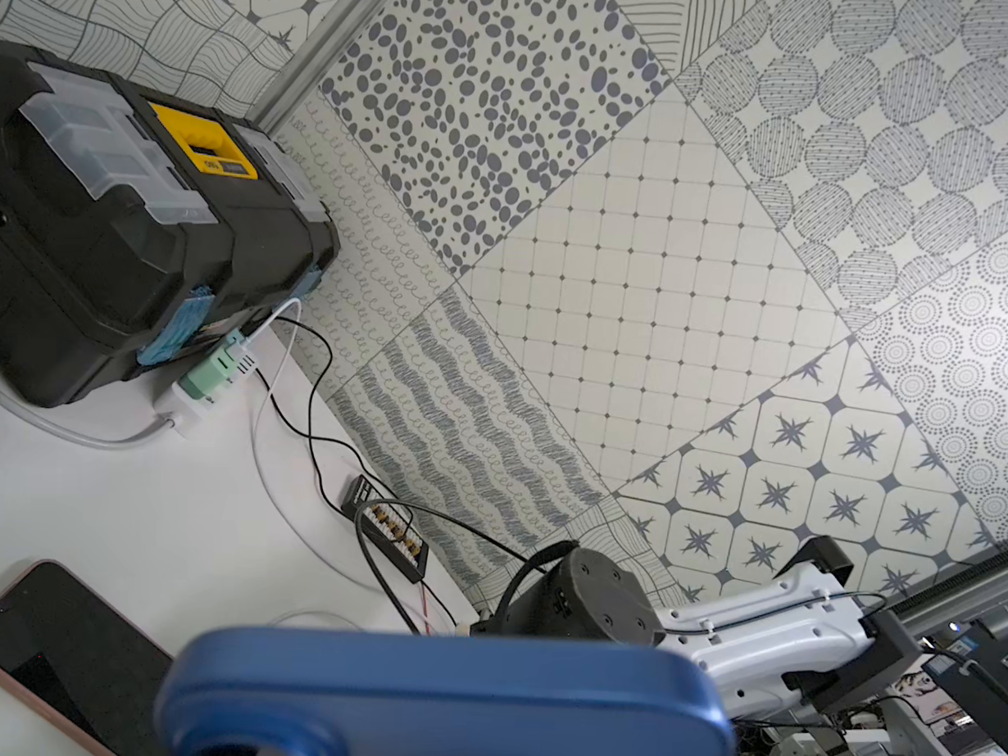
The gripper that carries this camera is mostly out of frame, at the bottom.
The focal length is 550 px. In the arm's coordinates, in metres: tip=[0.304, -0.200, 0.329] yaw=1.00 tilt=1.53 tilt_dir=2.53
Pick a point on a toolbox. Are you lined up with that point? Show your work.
Toolbox: pixel (90, 216)
Where the gripper would land if lowered vertically: below the picture
Gap right in the picture ≈ -0.173 m
Gap up in the picture ≈ 0.338 m
Picture right, in the arm's axes = (cos(yaw), sin(yaw)) = (cos(1.00), sin(1.00)) = (0.540, 0.841)
Picture up, in the arm's axes = (-sin(yaw), cos(yaw)) = (-0.841, 0.540)
Move = gap right × picture right + gap up × picture up = -0.173 × (0.540, 0.841) + 0.338 × (-0.841, 0.540) = (-0.378, 0.037) m
Target = tip + move = (0.304, -0.200) + (-0.378, 0.037) = (-0.074, -0.163) m
Distance to move = √((-0.378)² + 0.037²) = 0.380 m
Lined up (within 0.02 m)? 0.380 ≥ 0.02, so no
